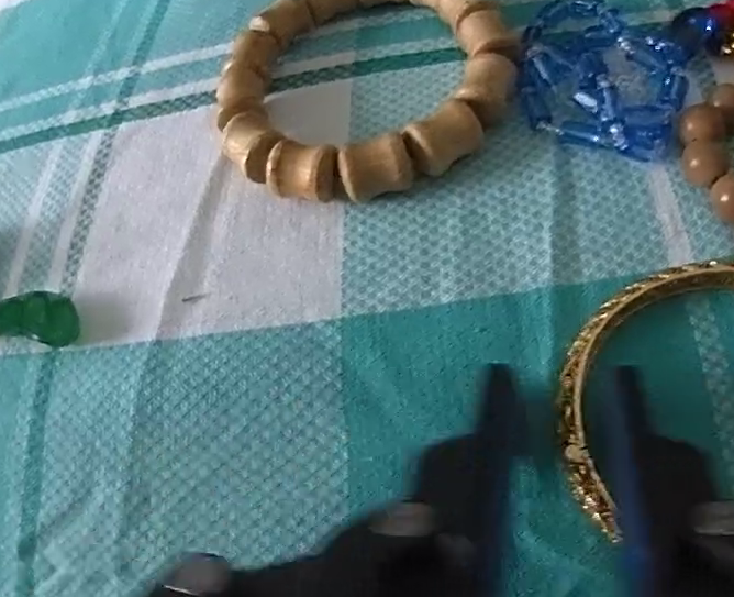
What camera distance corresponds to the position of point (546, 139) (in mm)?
157

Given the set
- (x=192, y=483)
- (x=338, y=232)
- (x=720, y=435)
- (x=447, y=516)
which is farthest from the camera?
(x=338, y=232)

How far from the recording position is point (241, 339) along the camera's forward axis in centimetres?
14.9

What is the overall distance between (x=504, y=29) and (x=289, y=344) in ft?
0.315

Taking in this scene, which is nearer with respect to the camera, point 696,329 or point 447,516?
point 447,516

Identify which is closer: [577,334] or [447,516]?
[447,516]

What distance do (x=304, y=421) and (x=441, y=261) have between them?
4.5cm

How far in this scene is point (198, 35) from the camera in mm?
213

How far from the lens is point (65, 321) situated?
0.521 ft

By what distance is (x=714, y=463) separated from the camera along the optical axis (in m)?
0.111

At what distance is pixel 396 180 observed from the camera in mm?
151

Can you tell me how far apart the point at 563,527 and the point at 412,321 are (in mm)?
52

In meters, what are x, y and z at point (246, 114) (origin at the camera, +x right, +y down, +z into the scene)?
(-0.032, -0.045, 0.168)

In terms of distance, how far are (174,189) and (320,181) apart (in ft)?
0.159

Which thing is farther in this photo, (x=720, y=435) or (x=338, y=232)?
(x=338, y=232)

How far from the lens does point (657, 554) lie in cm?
7.4

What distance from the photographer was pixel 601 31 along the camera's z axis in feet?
0.541

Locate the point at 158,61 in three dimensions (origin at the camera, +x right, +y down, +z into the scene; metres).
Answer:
(-0.073, -0.075, 0.210)

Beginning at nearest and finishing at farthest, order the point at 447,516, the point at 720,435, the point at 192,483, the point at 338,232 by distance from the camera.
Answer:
the point at 447,516, the point at 720,435, the point at 192,483, the point at 338,232

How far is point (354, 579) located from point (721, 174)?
11.6 cm

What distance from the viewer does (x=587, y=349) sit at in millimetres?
124

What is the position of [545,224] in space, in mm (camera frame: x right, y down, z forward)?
(39, -16, 146)

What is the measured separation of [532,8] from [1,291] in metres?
0.176
